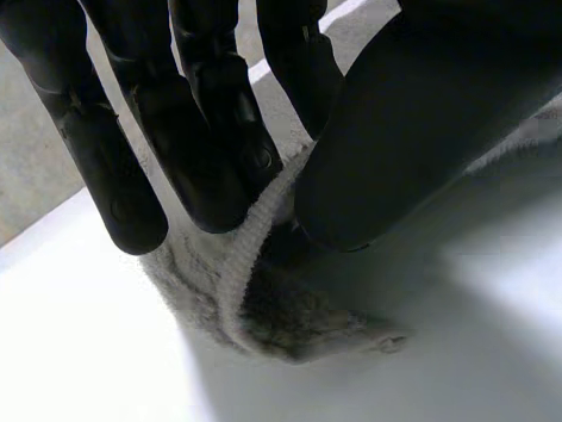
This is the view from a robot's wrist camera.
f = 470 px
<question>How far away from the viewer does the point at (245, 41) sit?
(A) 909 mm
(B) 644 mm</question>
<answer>B</answer>
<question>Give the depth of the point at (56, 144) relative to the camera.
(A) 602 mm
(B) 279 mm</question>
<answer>A</answer>
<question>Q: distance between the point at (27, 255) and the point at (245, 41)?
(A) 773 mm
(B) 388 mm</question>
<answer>B</answer>
